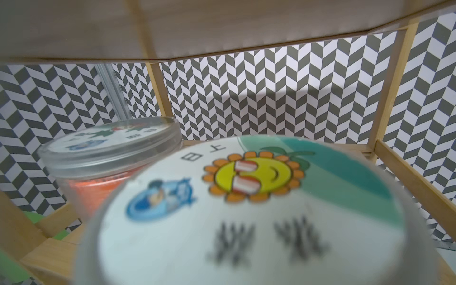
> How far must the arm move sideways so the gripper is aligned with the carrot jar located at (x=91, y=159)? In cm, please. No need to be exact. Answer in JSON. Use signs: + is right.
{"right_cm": -9}
